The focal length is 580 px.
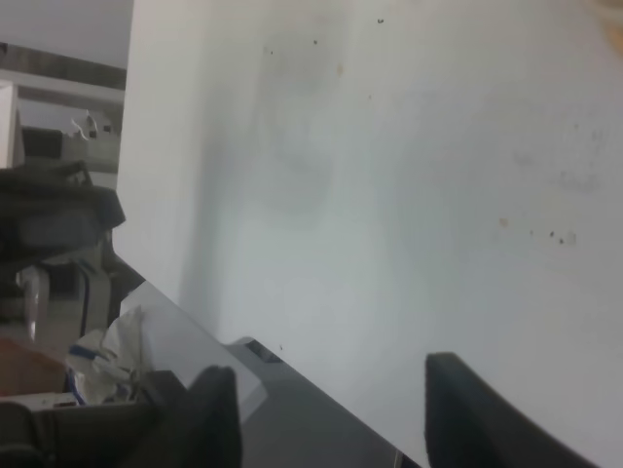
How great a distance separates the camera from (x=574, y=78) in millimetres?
249

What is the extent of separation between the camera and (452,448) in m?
0.099

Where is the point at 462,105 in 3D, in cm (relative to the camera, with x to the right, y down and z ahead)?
(7.8, -6.7, 29.8)

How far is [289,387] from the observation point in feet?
1.359

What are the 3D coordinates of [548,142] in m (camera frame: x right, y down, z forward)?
(0.104, -0.041, 0.257)

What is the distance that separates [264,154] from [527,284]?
10.19 inches

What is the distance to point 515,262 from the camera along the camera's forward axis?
0.874 ft

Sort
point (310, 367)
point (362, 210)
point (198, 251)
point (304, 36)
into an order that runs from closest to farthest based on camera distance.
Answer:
point (362, 210) < point (310, 367) < point (304, 36) < point (198, 251)

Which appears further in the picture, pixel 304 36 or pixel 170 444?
pixel 304 36

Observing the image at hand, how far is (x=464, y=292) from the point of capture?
0.948 ft

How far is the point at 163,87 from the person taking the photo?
672 mm

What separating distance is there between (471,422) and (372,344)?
10.12 inches

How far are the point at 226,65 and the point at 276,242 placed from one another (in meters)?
0.192

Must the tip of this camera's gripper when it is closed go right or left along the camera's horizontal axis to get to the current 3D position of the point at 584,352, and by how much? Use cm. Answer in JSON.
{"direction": "right", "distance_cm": 10.5}

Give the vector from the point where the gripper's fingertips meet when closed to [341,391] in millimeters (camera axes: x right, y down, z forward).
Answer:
(15, 65, 245)

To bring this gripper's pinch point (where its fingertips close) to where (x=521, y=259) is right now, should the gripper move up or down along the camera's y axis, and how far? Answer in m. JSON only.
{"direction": "up", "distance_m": 0.021}

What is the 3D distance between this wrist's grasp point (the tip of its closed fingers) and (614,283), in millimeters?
158

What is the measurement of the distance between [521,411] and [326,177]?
0.195 meters

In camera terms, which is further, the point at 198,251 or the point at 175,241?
the point at 175,241

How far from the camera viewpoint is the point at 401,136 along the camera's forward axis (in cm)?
33.4

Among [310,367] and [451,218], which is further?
[310,367]

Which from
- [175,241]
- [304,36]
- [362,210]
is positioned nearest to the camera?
[362,210]

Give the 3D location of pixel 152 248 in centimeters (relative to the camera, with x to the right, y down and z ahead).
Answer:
(-17.8, 1.2, 66.7)

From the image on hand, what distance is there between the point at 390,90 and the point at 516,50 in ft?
0.281

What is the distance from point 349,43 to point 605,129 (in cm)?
19.1

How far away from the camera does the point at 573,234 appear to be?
245 millimetres

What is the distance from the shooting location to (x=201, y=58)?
1.915ft
